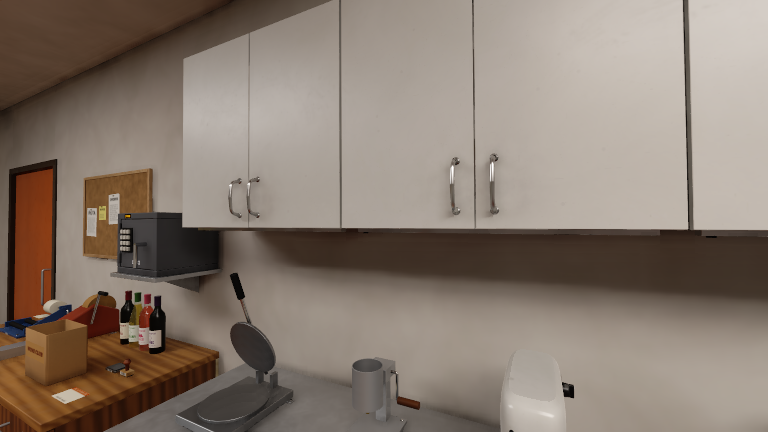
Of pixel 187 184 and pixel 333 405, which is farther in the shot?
pixel 187 184

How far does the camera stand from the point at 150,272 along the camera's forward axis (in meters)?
1.45

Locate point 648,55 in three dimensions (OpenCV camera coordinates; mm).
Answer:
(533, -323, 627)

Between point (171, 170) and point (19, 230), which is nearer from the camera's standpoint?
point (171, 170)

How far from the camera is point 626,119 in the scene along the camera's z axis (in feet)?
2.10

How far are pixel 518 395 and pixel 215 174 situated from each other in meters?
1.22

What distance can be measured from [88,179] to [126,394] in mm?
1854

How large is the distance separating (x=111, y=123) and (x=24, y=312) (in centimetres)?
229.3

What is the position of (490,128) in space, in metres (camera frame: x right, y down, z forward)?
(0.260, -0.214, 0.761)

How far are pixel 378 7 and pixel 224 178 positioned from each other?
80.8cm

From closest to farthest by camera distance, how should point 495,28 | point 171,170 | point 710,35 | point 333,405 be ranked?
point 710,35, point 495,28, point 333,405, point 171,170

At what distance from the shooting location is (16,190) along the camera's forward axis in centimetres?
312.2

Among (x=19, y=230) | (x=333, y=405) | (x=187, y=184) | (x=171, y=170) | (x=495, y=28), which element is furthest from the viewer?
(x=19, y=230)

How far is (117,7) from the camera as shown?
1731 mm

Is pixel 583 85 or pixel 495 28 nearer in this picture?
pixel 583 85

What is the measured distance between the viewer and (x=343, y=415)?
3.693 ft

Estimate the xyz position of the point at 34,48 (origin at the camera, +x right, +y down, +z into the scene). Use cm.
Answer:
(-239.4, -114.7, 213.1)

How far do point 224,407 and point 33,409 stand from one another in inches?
29.73

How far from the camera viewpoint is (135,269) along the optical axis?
150.4 cm

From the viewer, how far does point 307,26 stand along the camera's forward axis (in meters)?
1.02

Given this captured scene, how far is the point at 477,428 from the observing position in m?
1.05

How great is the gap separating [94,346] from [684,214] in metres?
2.62

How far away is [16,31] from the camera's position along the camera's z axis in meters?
1.94
